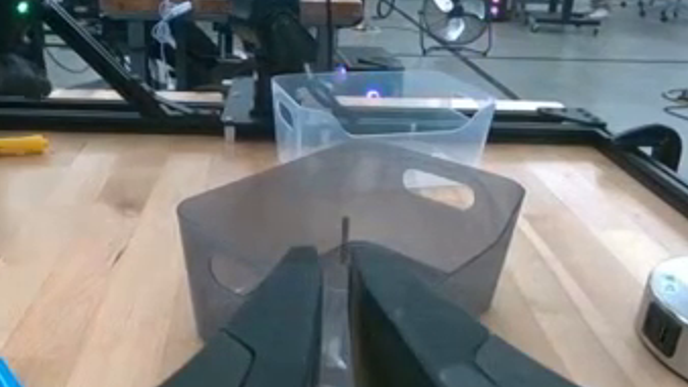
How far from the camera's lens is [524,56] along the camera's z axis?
4.023m

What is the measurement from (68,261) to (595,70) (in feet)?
12.282

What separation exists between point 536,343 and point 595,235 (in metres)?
0.185

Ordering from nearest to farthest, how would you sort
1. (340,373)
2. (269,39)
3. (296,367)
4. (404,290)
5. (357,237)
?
(296,367) → (404,290) → (340,373) → (357,237) → (269,39)

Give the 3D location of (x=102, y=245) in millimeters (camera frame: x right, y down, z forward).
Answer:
(-187, 40, 489)

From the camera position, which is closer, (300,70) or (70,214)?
(70,214)

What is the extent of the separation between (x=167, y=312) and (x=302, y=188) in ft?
0.391

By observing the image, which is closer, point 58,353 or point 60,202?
point 58,353

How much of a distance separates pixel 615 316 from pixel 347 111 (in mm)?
329

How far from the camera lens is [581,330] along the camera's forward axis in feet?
1.460

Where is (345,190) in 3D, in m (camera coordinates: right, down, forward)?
(-0.001, -0.002, 0.453)

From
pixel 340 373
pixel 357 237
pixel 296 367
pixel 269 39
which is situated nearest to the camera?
pixel 296 367

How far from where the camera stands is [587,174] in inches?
28.30

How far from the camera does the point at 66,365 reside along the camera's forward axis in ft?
1.182

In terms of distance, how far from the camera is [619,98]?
3280 mm

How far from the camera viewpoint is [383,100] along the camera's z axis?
706 mm

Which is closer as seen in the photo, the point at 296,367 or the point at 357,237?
the point at 296,367

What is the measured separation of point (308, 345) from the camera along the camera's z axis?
72 mm

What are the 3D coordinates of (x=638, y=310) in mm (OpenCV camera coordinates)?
(199, 80, 474)

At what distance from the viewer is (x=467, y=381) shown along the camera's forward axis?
0.215ft

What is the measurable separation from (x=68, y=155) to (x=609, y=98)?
3062 mm

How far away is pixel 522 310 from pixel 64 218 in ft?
1.193

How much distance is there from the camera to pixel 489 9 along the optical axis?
4307 mm
